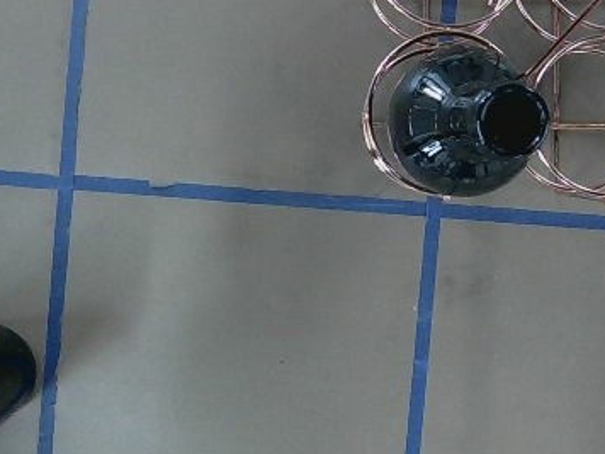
The point at x=520, y=26 sits 50.8 centimetres from the camera.
The point at x=7, y=147 and the point at x=507, y=449 are 38.8 centimetres apart.
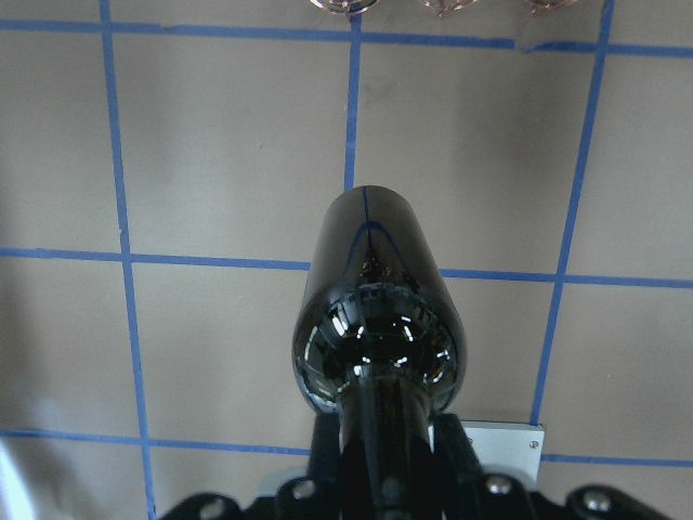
The point at x=402, y=216 sits 25.7 centimetres from the camera.
The point at x=237, y=109 and the point at x=364, y=284 are 38.0 centimetres apart.
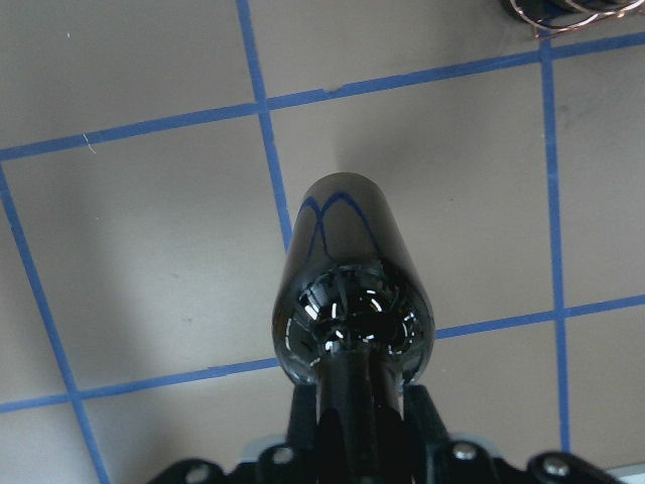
The point at x=154, y=51 sits 38.5 centimetres from the camera.
The point at x=346, y=258 and the point at x=438, y=245 are 25.9 centimetres apart.
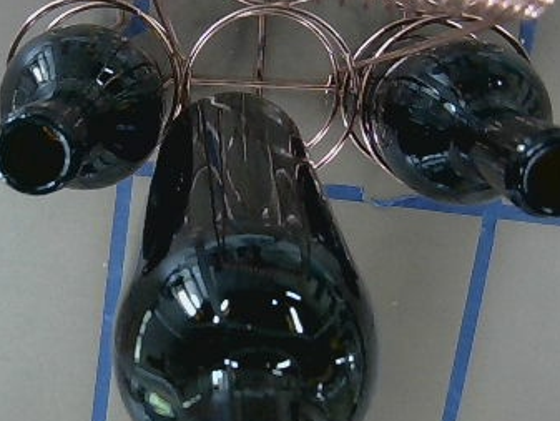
The point at x=339, y=155 sits 49.3 centimetres from the camera.
The point at x=17, y=14 and the point at x=286, y=383 are 37.3 centimetres apart.
